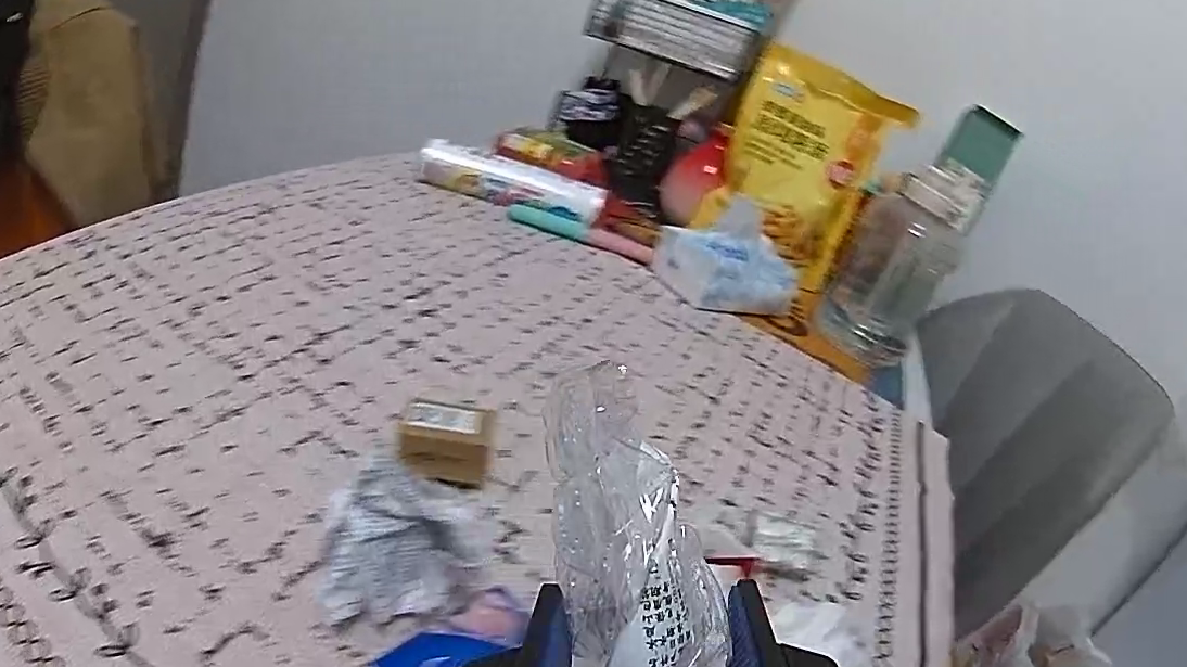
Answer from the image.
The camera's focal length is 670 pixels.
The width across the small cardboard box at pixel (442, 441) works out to 46 millimetres.
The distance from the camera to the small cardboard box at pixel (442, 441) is 314 millimetres.
